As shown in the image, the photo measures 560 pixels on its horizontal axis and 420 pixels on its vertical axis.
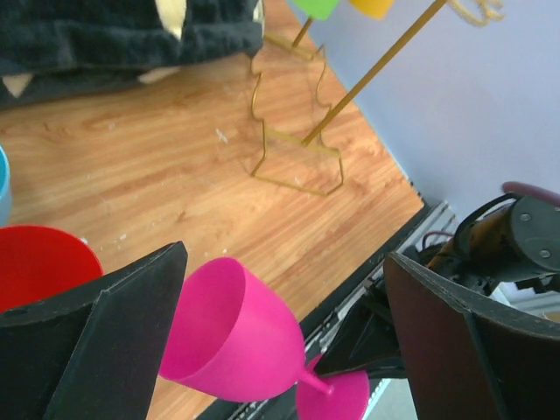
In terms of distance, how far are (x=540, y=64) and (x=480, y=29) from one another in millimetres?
124

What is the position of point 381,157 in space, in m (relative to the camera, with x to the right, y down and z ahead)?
(0.211, -0.121, 0.746)

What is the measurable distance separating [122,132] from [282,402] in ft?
1.305

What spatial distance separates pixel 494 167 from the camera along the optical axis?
2.340 feet

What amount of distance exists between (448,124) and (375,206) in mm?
265

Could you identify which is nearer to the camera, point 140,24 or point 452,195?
point 140,24

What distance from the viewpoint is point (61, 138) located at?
0.400 meters

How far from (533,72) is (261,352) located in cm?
70.2

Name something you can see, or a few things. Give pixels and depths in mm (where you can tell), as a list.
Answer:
- red cup (39, 263): 237 mm
- pink wine glass (232, 332)

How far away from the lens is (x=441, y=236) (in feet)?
2.445

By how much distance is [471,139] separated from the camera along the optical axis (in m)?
0.724

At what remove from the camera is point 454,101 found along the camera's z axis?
2.346 feet

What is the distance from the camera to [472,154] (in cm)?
73.2

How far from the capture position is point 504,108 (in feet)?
2.172

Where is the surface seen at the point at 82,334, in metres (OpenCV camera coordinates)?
(-0.045, 0.027, 0.076)

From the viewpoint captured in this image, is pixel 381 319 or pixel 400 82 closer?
pixel 381 319

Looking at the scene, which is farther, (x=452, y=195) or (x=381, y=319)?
(x=452, y=195)

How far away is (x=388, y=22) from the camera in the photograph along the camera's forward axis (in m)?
0.741
